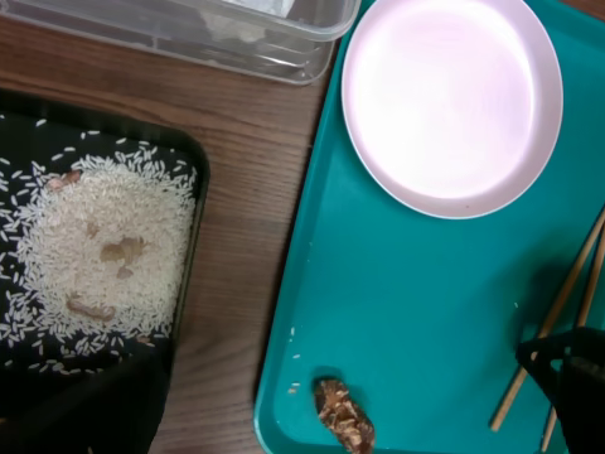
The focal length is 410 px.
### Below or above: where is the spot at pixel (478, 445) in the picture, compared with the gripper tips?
Below.

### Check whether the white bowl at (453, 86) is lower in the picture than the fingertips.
No.

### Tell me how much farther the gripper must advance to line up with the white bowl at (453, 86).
0.273 m.

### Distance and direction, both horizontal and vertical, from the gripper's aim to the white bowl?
Right: 0.072 m, up: 0.030 m.

